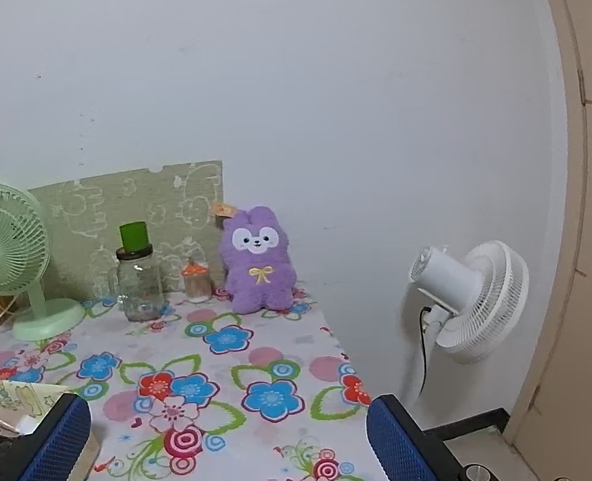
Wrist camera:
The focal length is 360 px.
point x=421, y=54 depth estimate: 76.1 centimetres
distance camera to point x=174, y=19: 62.9 centimetres
nearest to cam (point x=125, y=460|point x=96, y=245): Point x=125, y=460
measured depth of point x=513, y=230: 94.4 centimetres
